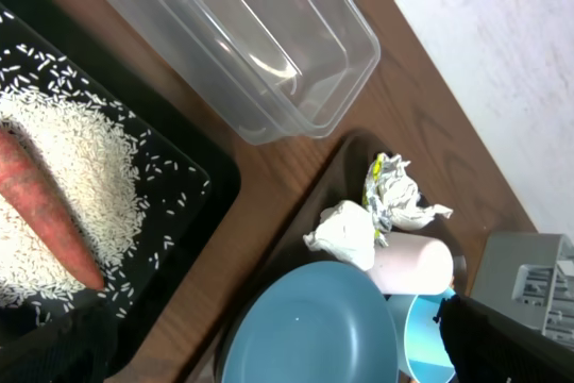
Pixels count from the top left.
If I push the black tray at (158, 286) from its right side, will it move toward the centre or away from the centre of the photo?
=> Away from the centre
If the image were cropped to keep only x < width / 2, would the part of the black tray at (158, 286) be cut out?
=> No
